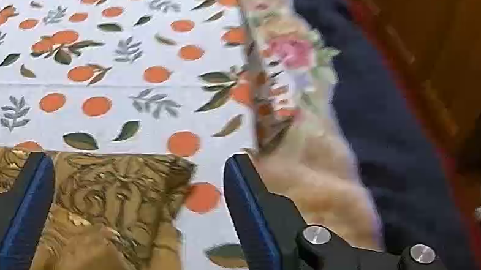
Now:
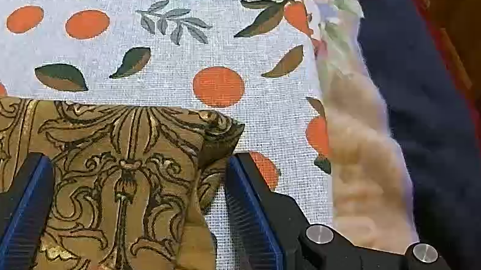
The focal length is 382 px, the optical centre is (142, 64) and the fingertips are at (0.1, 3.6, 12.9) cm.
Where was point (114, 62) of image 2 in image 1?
[116, 130]
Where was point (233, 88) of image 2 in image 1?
[193, 144]
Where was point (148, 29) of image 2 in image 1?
[138, 108]
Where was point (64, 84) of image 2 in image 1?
[83, 145]
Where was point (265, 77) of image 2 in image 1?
[215, 136]
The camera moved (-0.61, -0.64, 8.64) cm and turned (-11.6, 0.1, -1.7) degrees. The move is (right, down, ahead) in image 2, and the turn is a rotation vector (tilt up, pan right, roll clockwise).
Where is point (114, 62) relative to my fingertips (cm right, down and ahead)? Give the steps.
In image 1: (116, 130)
Lens distortion: too large to triangulate
Depth by eye ≈ 16.8 cm
Right of the camera = (x − centre x) × depth / focal length = (114 − 142) × 16.8 / 382 = -1.2 cm
Down from the camera = (y − centre y) × depth / focal length = (62 − 64) × 16.8 / 382 = -0.1 cm
From the fingertips = (right, down, depth) − fingertips = (-1.2, -0.1, 16.8) − (0.1, 3.6, 12.9) = (-1.3, -3.7, 3.9) cm
If I closed now, would that point be between the fingertips? no
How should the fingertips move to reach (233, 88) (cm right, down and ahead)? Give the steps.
In image 1: (193, 144)
Lens distortion: small
Corrected for the turn = (193, 144) rotated by (11.6, -0.1, 1.7) degrees = (190, 67)
Parallax in x = 190 − 233 = -43 px
Pixels from centre = 190 − 142 = 48 px
Depth = (focal length × move right − pixels from centre × move ahead) / parallax = (382 × (-0.61) − 48 × 8.64) / (-43) = (-233.02 − 414.72) / (-43) = -647.74 / (-43) = 15.1 cm
Right of the camera = (x − centre x) × depth / focal length = (233 − 142) × 15.1 / 382 = 3.6 cm
Down from the camera = (y − centre y) × depth / focal length = (88 − 64) × 15.1 / 382 = 0.9 cm
From the fingertips = (right, down, depth) − fingertips = (3.6, 0.9, 15.1) − (0.1, 3.6, 12.9) = (3.5, -2.7, 2.2) cm
If I closed now, would that point be between the fingertips? no
